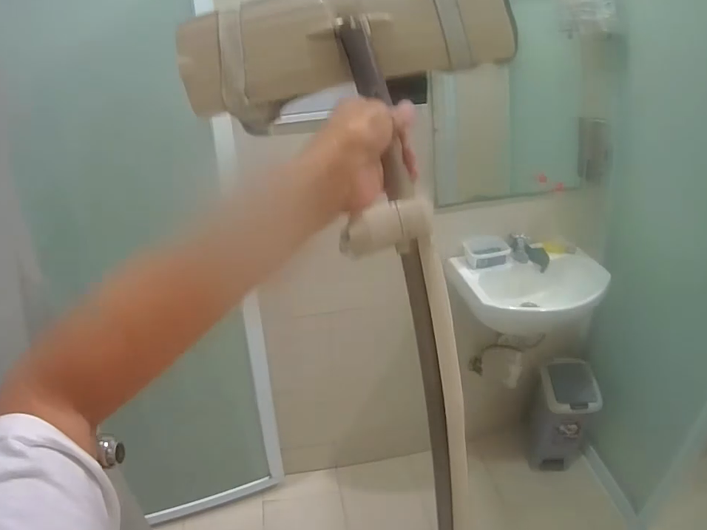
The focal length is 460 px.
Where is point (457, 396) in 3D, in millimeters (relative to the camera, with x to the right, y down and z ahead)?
(83, 100, 337)

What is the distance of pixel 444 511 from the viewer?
343 mm

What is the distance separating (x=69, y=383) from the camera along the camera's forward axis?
8.54 inches

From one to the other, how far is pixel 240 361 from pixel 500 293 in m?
0.80

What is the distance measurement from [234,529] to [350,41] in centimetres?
170.1

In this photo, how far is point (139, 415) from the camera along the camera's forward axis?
1159 mm

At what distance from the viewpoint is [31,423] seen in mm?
191

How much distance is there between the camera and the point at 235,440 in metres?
1.44

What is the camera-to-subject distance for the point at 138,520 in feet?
2.25

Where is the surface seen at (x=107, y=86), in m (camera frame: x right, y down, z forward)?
(-0.522, -0.391, 0.829)

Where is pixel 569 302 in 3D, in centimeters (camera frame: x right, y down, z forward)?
(70.1, 12.6, 134.6)

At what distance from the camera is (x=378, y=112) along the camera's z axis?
0.979 feet

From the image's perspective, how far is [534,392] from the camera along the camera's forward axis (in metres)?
1.69

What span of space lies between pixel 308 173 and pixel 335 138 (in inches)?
1.20

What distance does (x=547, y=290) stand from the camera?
1.38m

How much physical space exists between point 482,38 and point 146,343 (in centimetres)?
38.0
